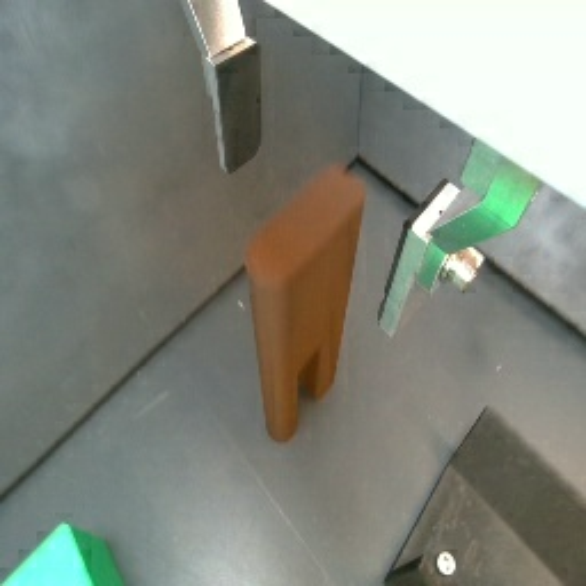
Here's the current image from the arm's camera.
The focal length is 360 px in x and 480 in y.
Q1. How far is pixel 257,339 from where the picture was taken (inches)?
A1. Along the camera's viewing axis, pixel 257,339 is 7.3 in out.

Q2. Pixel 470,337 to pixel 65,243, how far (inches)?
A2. The straight-line distance between pixel 470,337 and pixel 65,243 is 12.8 in.

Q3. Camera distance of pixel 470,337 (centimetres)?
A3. The distance between the lens and pixel 470,337 is 30.5 cm.

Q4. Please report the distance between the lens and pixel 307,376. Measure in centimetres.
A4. From where the picture was taken, pixel 307,376 is about 26.8 cm away.

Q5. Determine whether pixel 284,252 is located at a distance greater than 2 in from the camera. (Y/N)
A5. Y

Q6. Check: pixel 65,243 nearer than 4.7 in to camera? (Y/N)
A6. N

